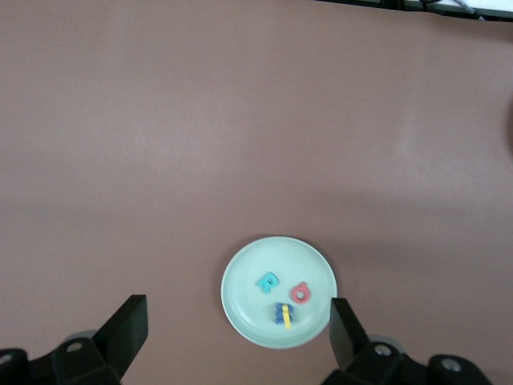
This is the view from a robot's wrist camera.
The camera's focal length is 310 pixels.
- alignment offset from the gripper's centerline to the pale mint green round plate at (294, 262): 7.3 centimeters right, 9.0 centimeters down
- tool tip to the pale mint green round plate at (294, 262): 39.8 centimeters
